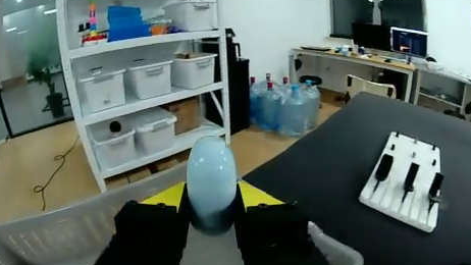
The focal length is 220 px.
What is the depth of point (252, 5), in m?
2.213
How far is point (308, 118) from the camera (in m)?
1.898
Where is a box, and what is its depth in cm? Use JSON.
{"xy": [58, 247], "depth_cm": 17.4}
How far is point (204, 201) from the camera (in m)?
0.092
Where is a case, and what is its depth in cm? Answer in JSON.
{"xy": [211, 180], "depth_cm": 9.5}
